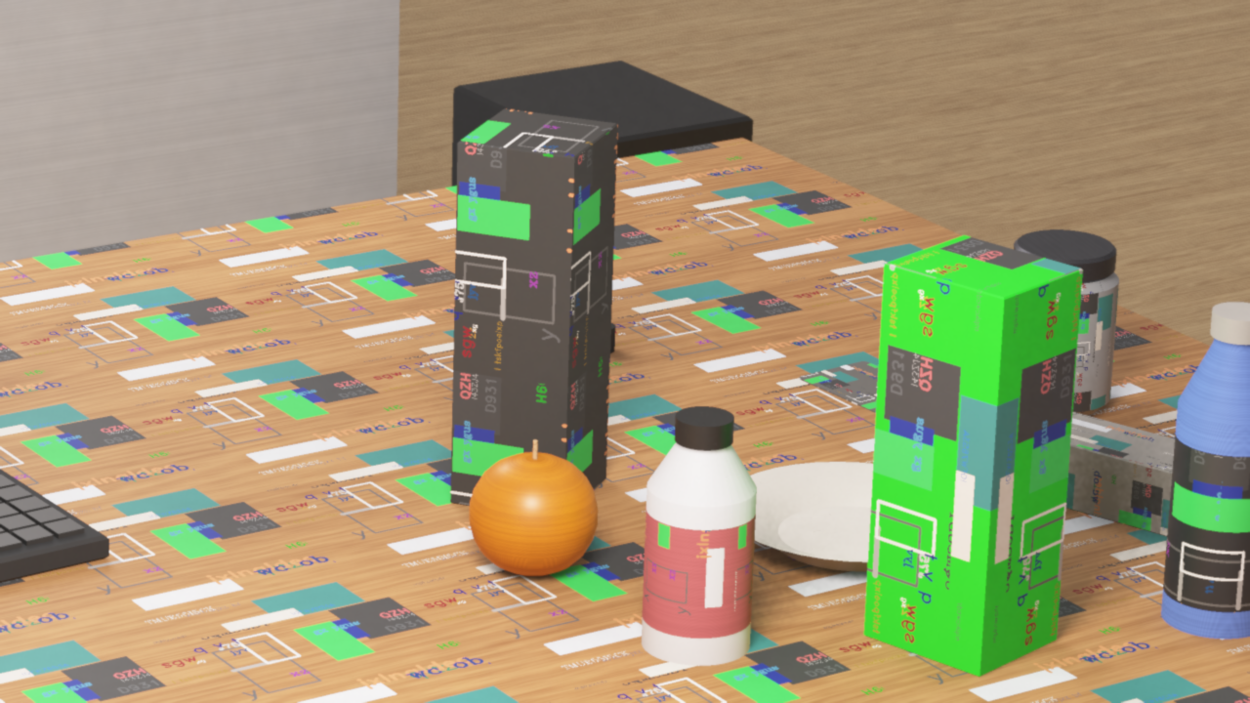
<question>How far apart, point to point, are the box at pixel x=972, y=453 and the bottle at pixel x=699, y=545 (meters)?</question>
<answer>Approx. 0.15 m</answer>
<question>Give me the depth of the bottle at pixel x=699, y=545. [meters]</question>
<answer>Approx. 2.22 m</answer>
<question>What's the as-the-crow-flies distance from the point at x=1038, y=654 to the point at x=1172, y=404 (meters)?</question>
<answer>Approx. 0.40 m</answer>
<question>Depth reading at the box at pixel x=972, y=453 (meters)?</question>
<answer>Approx. 2.21 m</answer>
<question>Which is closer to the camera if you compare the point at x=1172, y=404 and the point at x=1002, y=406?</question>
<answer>The point at x=1002, y=406</answer>
